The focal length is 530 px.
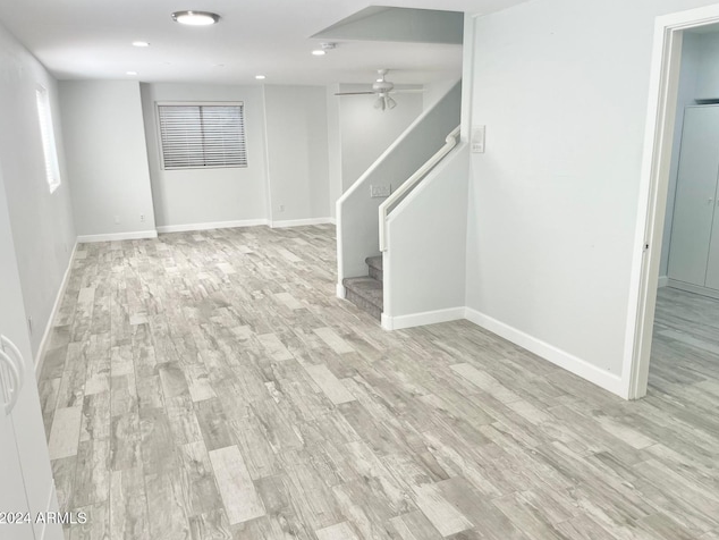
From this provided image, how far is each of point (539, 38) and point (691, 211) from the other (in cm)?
282

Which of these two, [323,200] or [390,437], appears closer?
[390,437]

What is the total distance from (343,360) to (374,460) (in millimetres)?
1244

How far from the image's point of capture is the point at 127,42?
4792 millimetres

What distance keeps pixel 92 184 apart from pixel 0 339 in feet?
24.6

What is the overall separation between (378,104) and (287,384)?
15.9 feet

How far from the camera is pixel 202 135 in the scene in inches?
353

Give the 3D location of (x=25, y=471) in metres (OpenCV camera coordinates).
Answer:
(-0.98, 0.59, 1.54)

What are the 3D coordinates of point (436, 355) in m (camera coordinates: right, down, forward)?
(0.55, 0.62, 3.80)

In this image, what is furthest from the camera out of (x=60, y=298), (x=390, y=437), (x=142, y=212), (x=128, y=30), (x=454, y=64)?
(x=142, y=212)

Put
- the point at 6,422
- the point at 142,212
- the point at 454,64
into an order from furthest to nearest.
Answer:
the point at 142,212 > the point at 454,64 > the point at 6,422

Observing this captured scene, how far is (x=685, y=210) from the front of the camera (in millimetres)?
5191

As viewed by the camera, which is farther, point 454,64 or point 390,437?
point 454,64

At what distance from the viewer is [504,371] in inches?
138

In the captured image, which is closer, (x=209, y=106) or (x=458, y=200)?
(x=458, y=200)

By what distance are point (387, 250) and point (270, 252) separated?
3.54m

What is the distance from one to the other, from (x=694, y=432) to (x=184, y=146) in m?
8.28

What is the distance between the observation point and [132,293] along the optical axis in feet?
18.1

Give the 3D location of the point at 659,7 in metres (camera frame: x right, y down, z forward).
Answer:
(1.51, -1.32, 2.67)

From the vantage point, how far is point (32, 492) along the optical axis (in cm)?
159

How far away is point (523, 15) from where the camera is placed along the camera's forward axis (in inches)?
141

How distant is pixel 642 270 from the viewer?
9.63 ft

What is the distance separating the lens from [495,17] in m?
3.83
